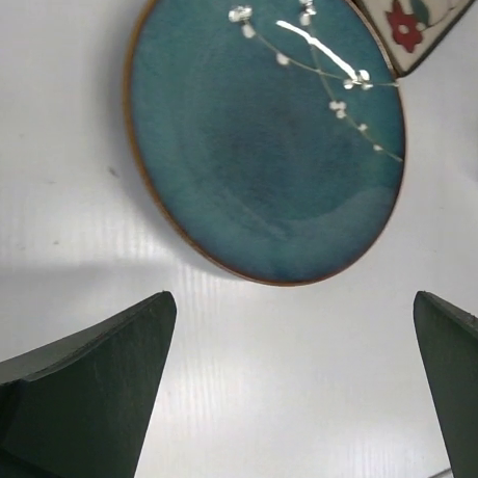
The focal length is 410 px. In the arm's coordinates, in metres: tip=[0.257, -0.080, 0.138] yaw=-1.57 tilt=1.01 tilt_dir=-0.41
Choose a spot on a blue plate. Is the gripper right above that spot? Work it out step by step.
Blue plate: at (270, 162)
Going straight down, the gripper lands at: (186, 282)
Gap right in the image: about 0.057 m
Gap up in the image: about 0.081 m
Image right, in the arm's axes = (cos(yaw), sin(yaw)) = (cos(-1.57), sin(-1.57)) = (0.001, -1.000)
Image up, in the arm's axes = (-sin(yaw), cos(yaw)) = (1.000, 0.001)
Move = gap right * image right + gap up * image up = 0.057 * (0.001, -1.000) + 0.081 * (1.000, 0.001) = (0.081, -0.057) m
Target = tip + move = (0.257, -0.080) + (0.081, -0.057) = (0.338, -0.137) m
Length of the move = sqrt(0.081^2 + (-0.057)^2) = 0.099 m
Lined up (within 0.02 m)? 0.099 >= 0.02, so no
